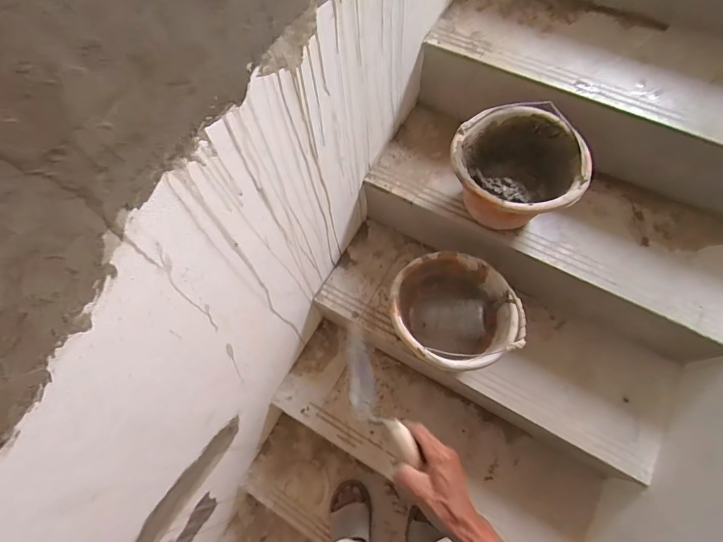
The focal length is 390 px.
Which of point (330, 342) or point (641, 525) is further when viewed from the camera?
point (330, 342)

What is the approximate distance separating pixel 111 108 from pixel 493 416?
102.9 centimetres

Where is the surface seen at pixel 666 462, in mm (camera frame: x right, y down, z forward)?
(617, 389, 796)

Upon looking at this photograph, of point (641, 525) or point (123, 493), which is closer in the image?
point (123, 493)

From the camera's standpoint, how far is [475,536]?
44.4 cm

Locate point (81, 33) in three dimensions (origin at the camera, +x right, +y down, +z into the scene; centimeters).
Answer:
(-20.7, -17.6, 29.1)

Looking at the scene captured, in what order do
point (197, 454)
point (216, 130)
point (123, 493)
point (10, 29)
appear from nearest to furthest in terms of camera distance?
point (10, 29) → point (216, 130) → point (123, 493) → point (197, 454)

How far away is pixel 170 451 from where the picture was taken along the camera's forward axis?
2.362 ft

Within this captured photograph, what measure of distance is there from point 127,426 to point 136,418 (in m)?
0.01

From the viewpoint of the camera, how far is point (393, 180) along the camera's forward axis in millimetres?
932

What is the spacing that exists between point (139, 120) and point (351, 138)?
1.561 ft

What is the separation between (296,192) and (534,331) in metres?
0.69

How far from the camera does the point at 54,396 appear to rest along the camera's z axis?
0.42 metres

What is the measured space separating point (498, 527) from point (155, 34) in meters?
1.14

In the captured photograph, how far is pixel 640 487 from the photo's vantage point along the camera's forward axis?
2.713 feet

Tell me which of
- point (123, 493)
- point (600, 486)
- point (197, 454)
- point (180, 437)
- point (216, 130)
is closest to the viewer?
point (216, 130)

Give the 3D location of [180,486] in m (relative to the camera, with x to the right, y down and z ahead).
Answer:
(-0.378, 0.450, 0.822)

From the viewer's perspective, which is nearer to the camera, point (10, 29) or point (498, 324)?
point (10, 29)

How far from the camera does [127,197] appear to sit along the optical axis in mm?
394

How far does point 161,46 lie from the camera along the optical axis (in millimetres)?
346

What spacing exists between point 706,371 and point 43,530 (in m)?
1.14

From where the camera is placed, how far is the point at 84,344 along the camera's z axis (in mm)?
431

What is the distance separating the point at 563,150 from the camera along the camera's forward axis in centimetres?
77.2
